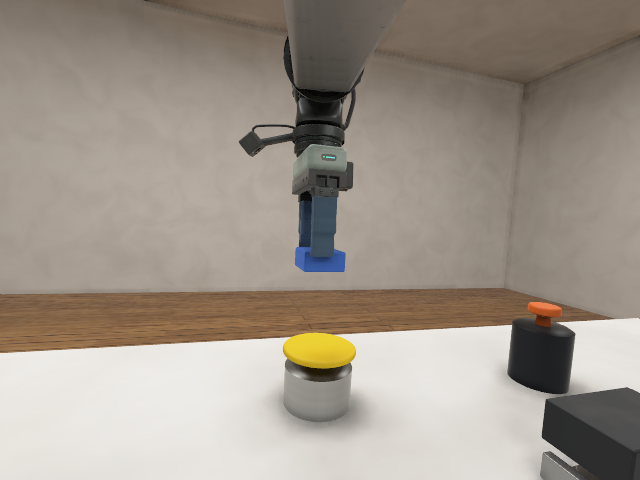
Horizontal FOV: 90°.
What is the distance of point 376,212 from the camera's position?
14.667 ft

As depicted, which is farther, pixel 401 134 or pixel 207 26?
pixel 401 134

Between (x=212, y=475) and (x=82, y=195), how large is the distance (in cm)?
408.0

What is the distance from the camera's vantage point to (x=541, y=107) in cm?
469.9

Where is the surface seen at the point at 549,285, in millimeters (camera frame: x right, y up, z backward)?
(3252, -645, -4496)

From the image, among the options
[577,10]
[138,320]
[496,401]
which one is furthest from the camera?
[577,10]

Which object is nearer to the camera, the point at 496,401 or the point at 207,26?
the point at 496,401

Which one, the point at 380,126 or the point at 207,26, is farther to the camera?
the point at 380,126

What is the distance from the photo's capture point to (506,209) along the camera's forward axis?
5.11 m

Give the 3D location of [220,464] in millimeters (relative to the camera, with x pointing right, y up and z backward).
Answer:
(-104, -236, -333)

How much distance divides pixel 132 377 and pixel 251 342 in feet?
0.72

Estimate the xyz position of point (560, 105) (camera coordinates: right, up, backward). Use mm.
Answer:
(3357, 1877, -4429)

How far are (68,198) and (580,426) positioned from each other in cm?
436.3

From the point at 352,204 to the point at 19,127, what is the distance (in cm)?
376.3

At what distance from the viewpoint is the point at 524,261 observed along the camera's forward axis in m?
4.88

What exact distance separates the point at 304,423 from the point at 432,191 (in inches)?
185.22

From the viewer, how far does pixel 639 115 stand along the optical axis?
11.713ft

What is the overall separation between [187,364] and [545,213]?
537.3 centimetres

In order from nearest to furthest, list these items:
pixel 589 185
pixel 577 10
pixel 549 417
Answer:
pixel 549 417 < pixel 577 10 < pixel 589 185

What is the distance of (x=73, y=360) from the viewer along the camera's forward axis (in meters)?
0.54

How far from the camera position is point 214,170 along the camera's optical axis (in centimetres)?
382.5

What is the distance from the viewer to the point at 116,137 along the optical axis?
3512 millimetres

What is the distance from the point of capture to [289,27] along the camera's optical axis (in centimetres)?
18.6
